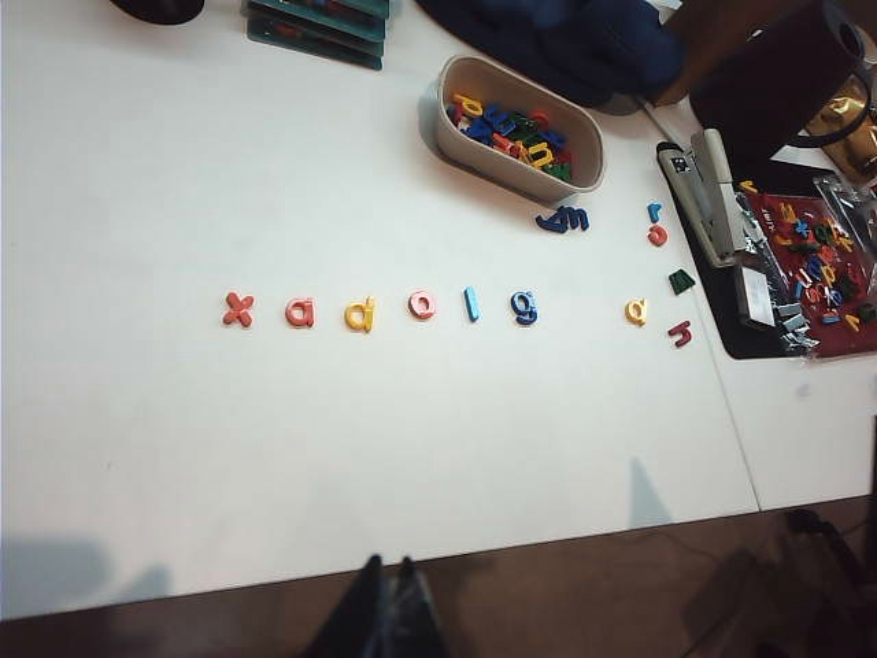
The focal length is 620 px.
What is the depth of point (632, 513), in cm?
55.1
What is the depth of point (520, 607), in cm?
124.8
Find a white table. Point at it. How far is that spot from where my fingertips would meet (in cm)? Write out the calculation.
Where the fingertips would meet: at (389, 580), depth: about 9.5 cm
White table: at (165, 165), depth: about 49.1 cm
Forward = object depth - fingertip depth = 49.1 - 9.5 = 39.6 cm
Right of the fingertips: about -21.5 cm
Down from the fingertips: about -16.8 cm
Distance = sqrt(forward^2 + right^2 + down^2) = sqrt(39.6^2 + (-21.5)^2 + (-16.8)^2) = 48.1 cm
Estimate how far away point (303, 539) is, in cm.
42.9
